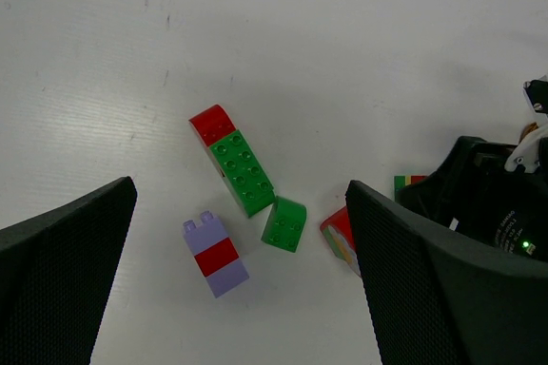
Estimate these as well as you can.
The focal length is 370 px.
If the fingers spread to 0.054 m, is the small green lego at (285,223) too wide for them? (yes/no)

No

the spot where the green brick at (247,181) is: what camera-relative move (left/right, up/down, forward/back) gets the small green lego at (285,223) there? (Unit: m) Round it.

left by 0.04 / up by 0.04 / back by 0.02

